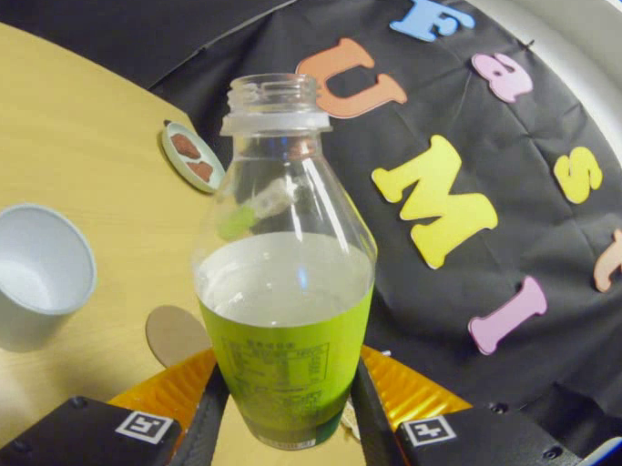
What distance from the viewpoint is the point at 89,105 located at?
0.372 meters

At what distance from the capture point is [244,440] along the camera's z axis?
0.845ft

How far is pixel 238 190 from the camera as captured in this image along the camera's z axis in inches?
3.39

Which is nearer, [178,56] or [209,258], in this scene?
[209,258]

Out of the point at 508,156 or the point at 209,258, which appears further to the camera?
the point at 508,156

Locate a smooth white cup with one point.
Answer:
(27,277)

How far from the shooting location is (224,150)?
78.4cm

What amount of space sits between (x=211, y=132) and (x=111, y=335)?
743 mm

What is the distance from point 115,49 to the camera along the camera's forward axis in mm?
586

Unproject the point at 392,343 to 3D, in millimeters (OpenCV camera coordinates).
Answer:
(226, 347, 732)

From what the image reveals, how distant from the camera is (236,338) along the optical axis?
0.085 m

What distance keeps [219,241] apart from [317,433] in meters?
0.123

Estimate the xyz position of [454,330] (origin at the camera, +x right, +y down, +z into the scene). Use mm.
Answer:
(405, 311, 705)

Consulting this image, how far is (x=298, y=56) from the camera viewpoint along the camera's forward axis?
77.0 centimetres

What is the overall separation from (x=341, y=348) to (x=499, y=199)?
84.9cm

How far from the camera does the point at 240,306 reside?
81 millimetres

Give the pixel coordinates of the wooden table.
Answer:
(5,126)

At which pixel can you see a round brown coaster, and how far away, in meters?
(173,334), 0.296 meters

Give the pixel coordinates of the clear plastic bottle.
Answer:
(284, 263)

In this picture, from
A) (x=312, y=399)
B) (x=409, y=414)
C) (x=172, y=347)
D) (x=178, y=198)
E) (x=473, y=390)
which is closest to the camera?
(x=409, y=414)

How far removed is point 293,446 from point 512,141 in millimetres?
1001
